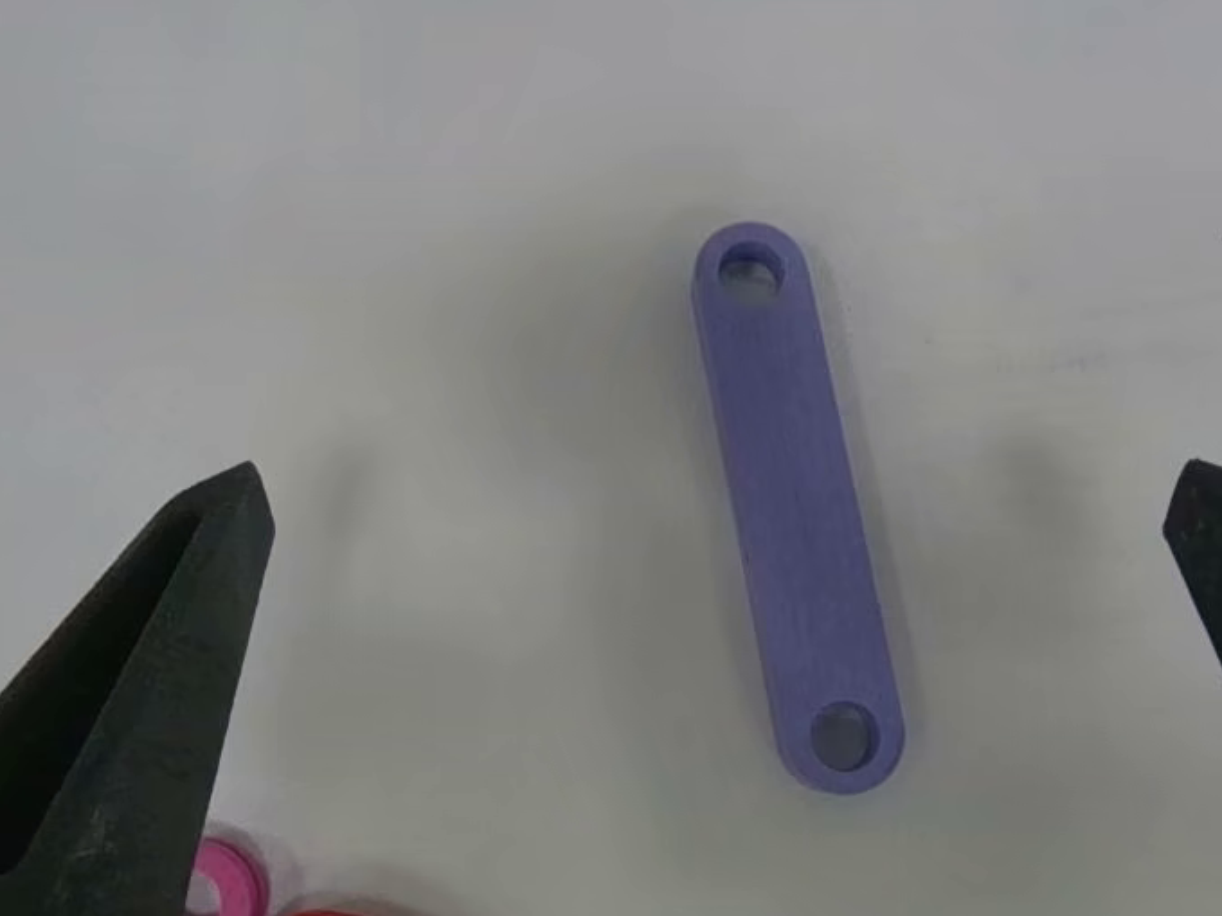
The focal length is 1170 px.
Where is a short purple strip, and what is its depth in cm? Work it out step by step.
Position in the image: (796, 508)
Edge pixels: (742, 224), (851, 793)
Apparent size = sqrt((851 - 742)^2 + (793 - 224)^2) = 579 px
Physical size ≈ 8.8 cm
Depth = focal length * physical size / apparent size = 1170 * 8.8 / 579 = 17.8 cm
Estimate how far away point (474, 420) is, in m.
0.18
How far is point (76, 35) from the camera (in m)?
0.20
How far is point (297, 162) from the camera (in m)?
0.19
